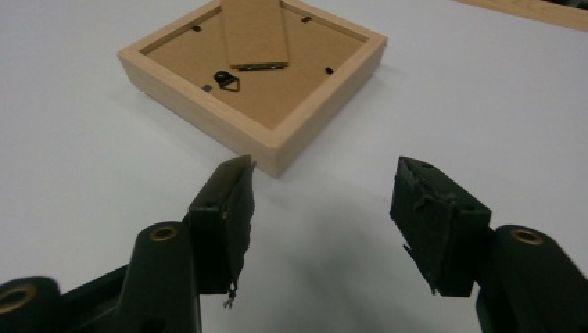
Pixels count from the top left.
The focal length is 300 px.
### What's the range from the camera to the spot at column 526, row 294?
Depth: 5.2 centimeters.

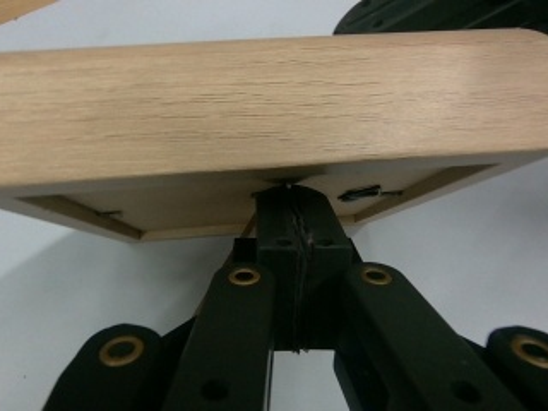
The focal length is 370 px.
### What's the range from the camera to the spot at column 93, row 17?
Depth: 28.7 centimeters.

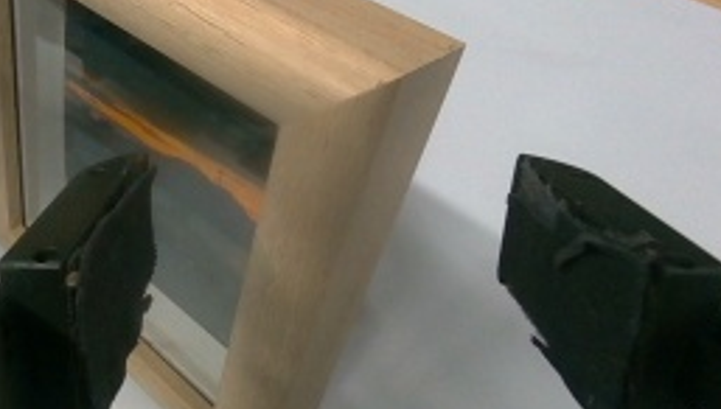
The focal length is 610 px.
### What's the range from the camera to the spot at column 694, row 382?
Depth: 7.2 centimeters.

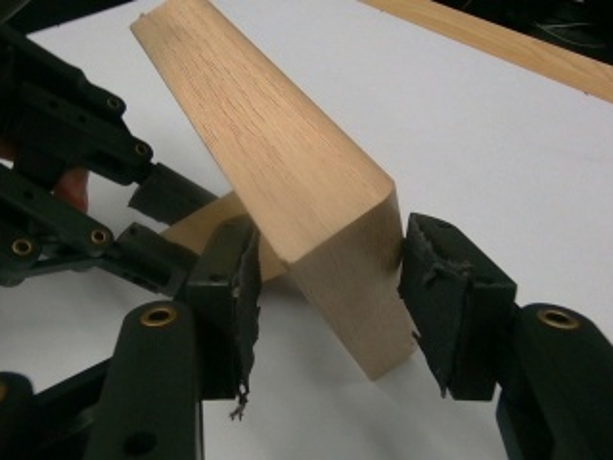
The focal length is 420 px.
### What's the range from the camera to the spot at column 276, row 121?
Depth: 9.6 centimeters.

